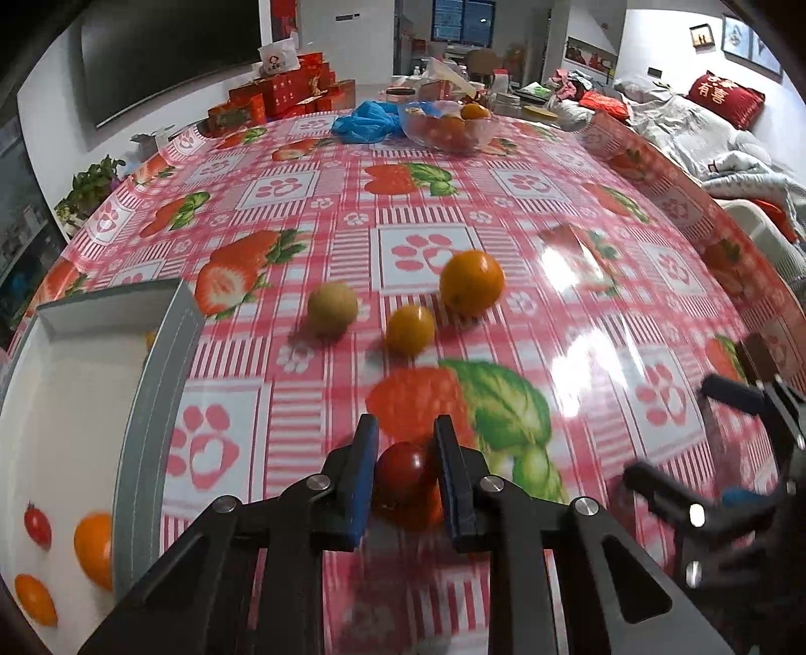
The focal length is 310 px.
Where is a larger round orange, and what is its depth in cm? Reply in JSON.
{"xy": [471, 283], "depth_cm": 14.9}
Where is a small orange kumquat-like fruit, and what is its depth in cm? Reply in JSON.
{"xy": [411, 330], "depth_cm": 14.2}
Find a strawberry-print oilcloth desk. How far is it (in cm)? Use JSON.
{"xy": [352, 222], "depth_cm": 22.1}
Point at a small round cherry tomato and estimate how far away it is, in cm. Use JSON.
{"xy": [403, 469], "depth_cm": 10.0}
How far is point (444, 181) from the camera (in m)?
0.268
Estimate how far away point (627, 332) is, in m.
0.167
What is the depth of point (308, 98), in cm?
187.2
